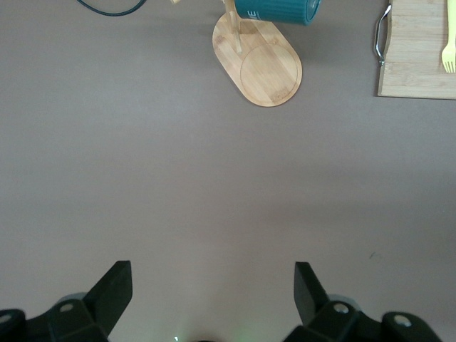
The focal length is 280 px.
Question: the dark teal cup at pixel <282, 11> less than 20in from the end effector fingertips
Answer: Yes

